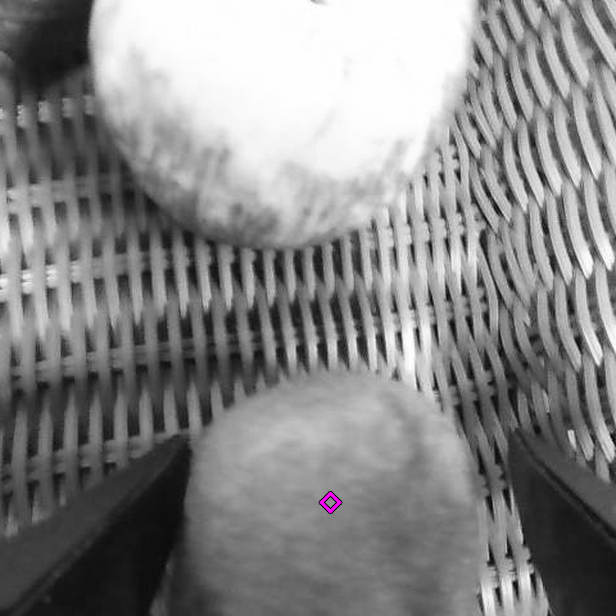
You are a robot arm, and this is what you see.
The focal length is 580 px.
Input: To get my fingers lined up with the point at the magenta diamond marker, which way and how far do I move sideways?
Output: left 0.4 cm
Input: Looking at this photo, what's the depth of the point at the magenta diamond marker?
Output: 9.0 cm
